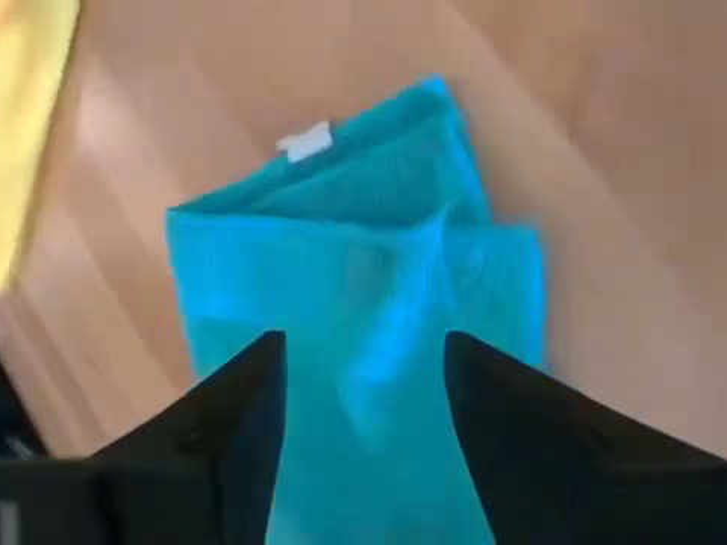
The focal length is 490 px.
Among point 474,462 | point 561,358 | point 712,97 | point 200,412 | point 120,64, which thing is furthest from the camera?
point 120,64

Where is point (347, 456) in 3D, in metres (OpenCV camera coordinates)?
(-0.006, 0.069, 0.187)

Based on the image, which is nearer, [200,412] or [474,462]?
[200,412]

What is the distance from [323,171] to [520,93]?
7.2 cm

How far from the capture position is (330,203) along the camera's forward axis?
7.24 inches

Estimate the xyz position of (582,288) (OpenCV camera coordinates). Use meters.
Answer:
(0.067, 0.005, 0.158)

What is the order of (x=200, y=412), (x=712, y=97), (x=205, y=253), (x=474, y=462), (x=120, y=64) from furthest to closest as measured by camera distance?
(x=120, y=64), (x=205, y=253), (x=712, y=97), (x=474, y=462), (x=200, y=412)

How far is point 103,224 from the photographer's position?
0.889 feet

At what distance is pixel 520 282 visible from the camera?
0.154 meters

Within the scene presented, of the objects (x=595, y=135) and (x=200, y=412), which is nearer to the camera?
(x=200, y=412)

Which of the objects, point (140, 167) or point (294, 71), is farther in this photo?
point (140, 167)

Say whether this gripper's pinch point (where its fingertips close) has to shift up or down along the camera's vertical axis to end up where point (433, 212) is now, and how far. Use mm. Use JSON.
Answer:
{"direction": "up", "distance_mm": 38}

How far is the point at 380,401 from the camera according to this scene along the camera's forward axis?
0.575 ft

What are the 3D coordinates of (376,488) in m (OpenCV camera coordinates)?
(0.004, 0.080, 0.183)

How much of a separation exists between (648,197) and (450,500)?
0.115 metres

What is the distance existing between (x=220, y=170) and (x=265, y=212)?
4.1 centimetres

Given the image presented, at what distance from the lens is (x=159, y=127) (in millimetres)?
232

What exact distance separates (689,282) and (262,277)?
0.140 m

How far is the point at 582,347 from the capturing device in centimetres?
16.1

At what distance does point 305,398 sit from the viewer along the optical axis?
0.192m

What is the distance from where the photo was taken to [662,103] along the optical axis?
0.453 feet

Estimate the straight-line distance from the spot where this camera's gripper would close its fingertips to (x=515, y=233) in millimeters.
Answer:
69

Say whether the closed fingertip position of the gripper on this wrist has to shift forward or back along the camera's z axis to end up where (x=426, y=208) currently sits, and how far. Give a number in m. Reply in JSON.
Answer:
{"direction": "forward", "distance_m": 0.057}

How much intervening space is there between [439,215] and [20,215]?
0.959 feet

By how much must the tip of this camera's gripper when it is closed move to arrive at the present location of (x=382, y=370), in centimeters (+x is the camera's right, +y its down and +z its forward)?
(0.5, 1.6, 6.2)

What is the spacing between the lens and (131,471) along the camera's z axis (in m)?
0.040

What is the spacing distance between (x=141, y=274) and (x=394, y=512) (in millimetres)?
179
